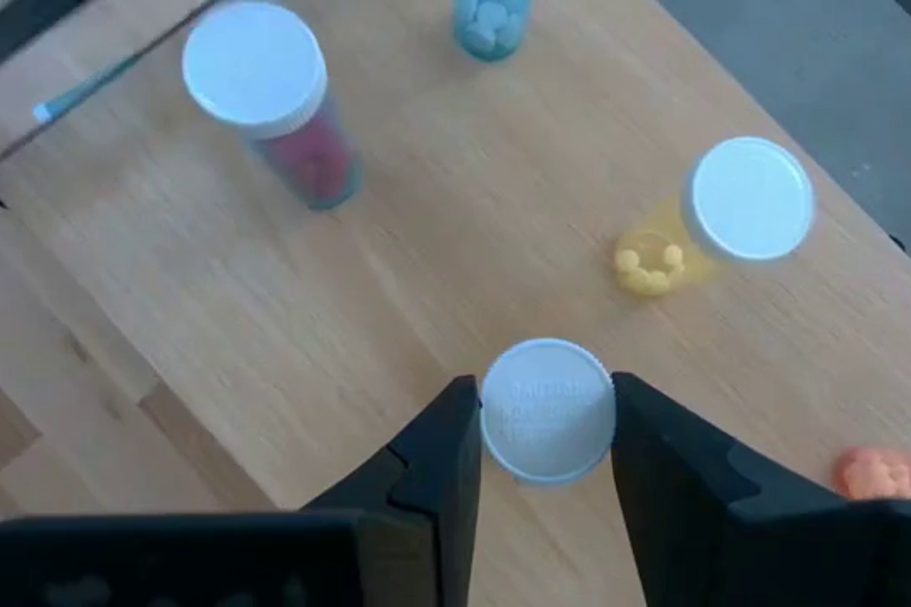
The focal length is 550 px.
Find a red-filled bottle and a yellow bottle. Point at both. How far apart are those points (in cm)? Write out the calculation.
Red-filled bottle: pixel (257, 83), depth ~ 10.5 cm
Yellow bottle: pixel (738, 220), depth ~ 11.0 cm
Difference in the image plane ~ 9.8 cm
Depth difference = 11.0 - 10.5 = 0.5 cm
Straight-line distance = sqrt(difference in the image plane**2 + depth difference**2) = sqrt(9.8**2 + 0.5**2) = 9.8 cm
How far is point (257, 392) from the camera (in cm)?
15.7
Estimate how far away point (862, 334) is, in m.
0.178
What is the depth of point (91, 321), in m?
0.295
